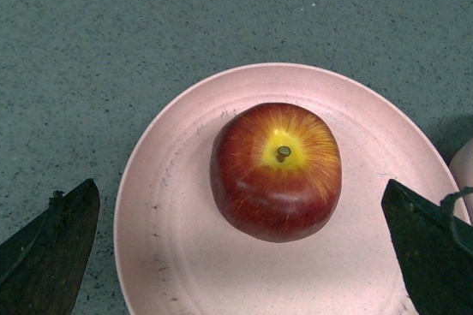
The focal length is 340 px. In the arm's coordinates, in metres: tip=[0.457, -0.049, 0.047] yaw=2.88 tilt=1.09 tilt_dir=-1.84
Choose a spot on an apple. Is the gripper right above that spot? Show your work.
Apple: at (276, 163)
Spot straight below the gripper: (214, 272)
Error right in the picture ≈ 0.027 m
Error up in the picture ≈ 0.040 m
Picture right, in the arm's axes = (cos(yaw), sin(yaw)) = (cos(2.88), sin(2.88)) = (-0.966, 0.259)
Picture up, in the arm's axes = (-sin(yaw), cos(yaw)) = (-0.259, -0.966)
Move = error right · picture right + error up · picture up = 0.027 · (-0.966, 0.259) + 0.040 · (-0.259, -0.966) = (-0.036, -0.032) m
New position = tip + move = (0.457, -0.049) + (-0.036, -0.032) = (0.421, -0.081) m
Distance to move = √((-0.036)² + (-0.032)²) = 0.048 m
Lined up (within 0.02 m)? 0.048 ≥ 0.02, so no
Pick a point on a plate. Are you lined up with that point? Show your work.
Plate: at (194, 273)
Spot straight below the gripper: (214, 272)
Error right in the picture ≈ -0.013 m
Error up in the picture ≈ 0.000 m
Picture right, in the arm's axes = (cos(yaw), sin(yaw)) = (cos(2.88), sin(2.88)) = (-0.966, 0.259)
Picture up, in the arm's axes = (-sin(yaw), cos(yaw)) = (-0.259, -0.966)
Move = error right · picture right + error up · picture up = -0.013 · (-0.966, 0.259) + 0.000 · (-0.259, -0.966) = (0.013, -0.003) m
New position = tip + move = (0.457, -0.049) + (0.013, -0.003) = (0.470, -0.052) m
Distance to move = √(0.013² + (-0.003)²) = 0.013 m
Lined up (within 0.02 m)? 0.013 < 0.02, so yes
